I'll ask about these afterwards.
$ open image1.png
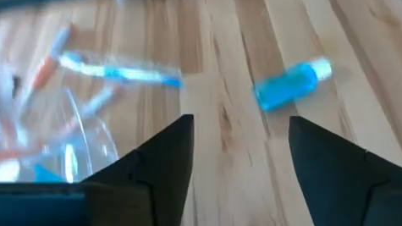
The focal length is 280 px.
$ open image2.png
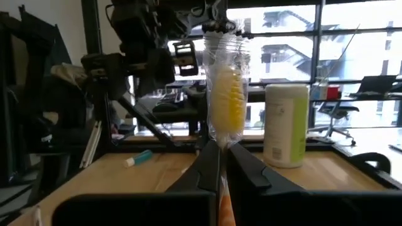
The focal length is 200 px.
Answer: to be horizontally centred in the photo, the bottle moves left.
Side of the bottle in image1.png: right.
